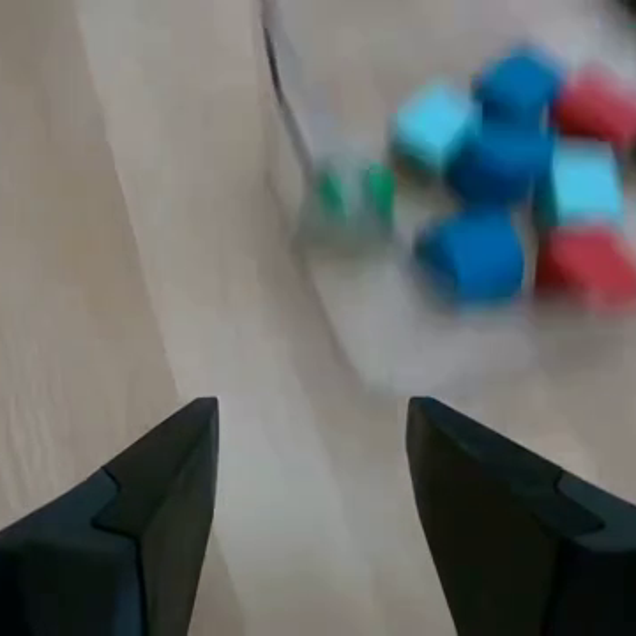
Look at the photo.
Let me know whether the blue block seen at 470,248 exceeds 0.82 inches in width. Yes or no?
Yes
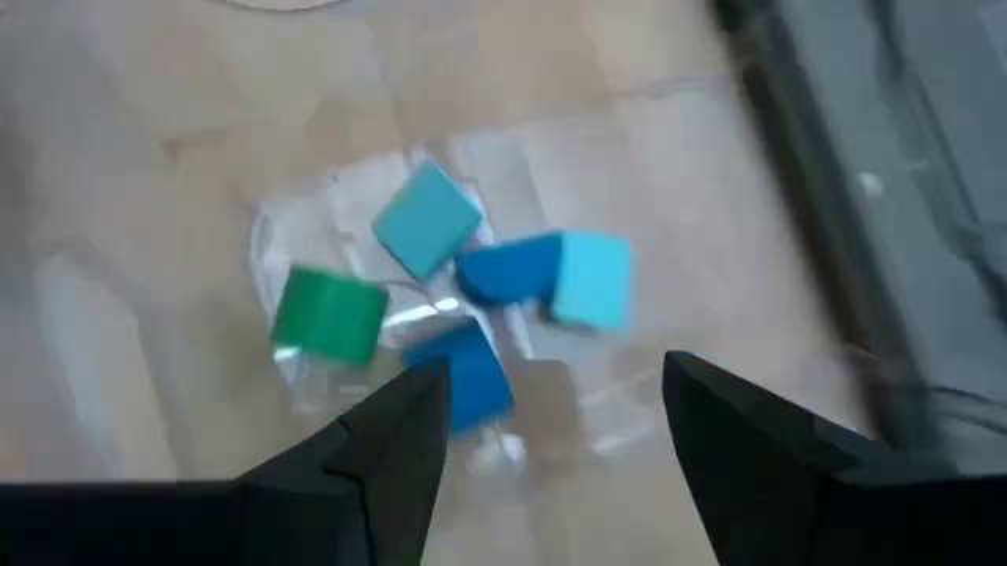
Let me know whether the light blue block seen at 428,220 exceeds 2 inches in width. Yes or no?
No
